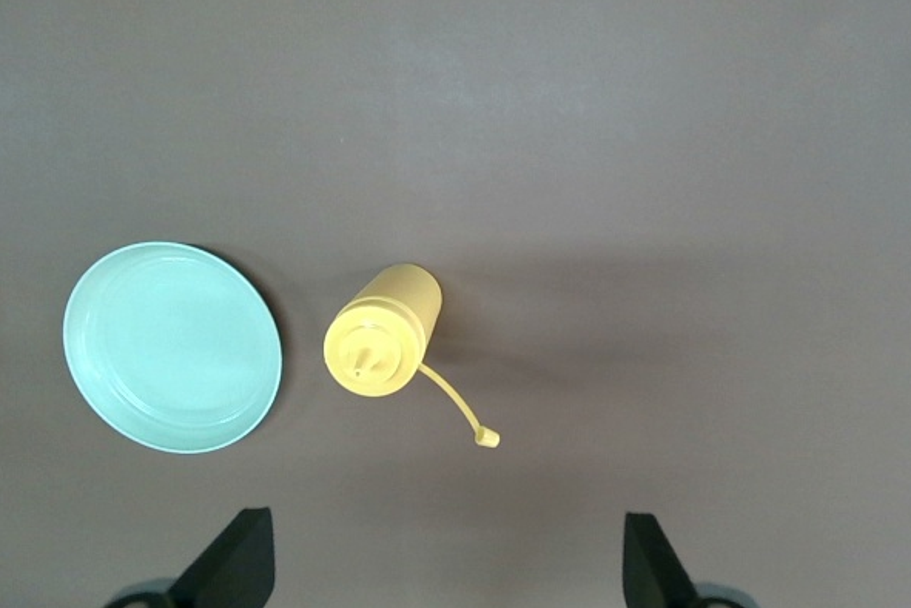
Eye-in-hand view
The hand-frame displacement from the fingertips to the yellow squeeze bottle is 62 millimeters left, 12 millimeters up and 215 millimeters forward.
